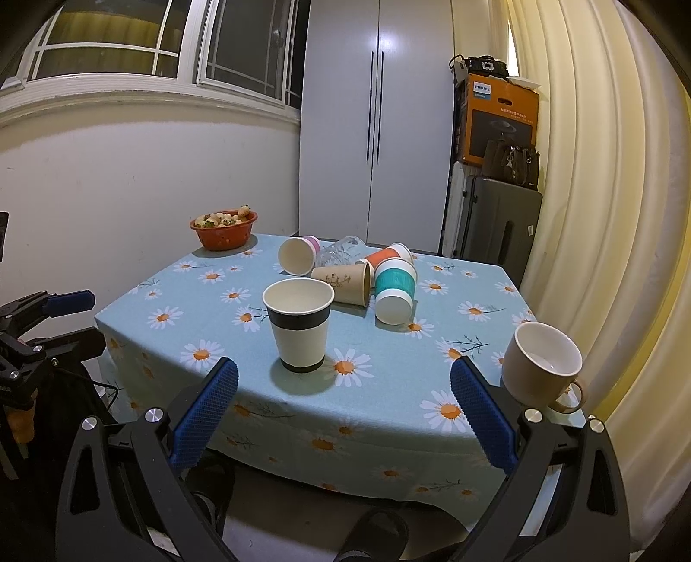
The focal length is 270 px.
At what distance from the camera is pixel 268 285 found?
1.585 ft

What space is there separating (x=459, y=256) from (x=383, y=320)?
1168mm

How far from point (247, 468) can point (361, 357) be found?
482mm

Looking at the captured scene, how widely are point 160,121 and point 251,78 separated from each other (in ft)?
2.31

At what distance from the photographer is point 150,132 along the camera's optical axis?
0.58 m

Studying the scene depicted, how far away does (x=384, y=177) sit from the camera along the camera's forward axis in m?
1.61

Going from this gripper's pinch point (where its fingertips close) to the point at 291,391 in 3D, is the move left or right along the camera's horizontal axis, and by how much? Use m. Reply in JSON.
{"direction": "left", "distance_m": 0.056}

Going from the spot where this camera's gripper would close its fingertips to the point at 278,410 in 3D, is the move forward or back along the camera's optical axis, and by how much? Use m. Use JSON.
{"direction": "forward", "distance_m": 0.131}

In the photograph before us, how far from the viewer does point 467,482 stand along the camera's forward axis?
25.1 centimetres

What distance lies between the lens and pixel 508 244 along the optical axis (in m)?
1.12

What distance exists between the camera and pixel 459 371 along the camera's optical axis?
0.10 metres

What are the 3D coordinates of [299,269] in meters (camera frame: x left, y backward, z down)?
(0.083, -0.517, -0.035)

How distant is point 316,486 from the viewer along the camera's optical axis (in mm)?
358

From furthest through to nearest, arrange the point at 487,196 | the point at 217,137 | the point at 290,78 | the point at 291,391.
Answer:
the point at 290,78 → the point at 487,196 → the point at 217,137 → the point at 291,391

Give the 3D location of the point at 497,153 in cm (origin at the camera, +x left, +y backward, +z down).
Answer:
(-76.5, -101.8, -65.6)

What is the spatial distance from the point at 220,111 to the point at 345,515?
4.683 ft

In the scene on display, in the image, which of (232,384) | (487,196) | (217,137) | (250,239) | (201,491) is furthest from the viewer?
(487,196)

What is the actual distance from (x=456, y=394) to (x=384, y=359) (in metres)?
0.22

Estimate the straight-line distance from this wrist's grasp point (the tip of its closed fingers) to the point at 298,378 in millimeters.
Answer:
178

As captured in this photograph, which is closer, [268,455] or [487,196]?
[268,455]

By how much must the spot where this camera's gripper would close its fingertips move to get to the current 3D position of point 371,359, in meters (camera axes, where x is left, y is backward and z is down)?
(-0.036, -0.192, 0.053)

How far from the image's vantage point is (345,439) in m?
0.26

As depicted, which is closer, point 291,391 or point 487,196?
point 291,391

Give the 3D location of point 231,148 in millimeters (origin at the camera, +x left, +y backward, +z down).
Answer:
(510, -1026, -640)

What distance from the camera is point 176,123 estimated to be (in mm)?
671

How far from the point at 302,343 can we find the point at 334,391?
0.07m

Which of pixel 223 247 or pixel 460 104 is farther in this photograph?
pixel 460 104
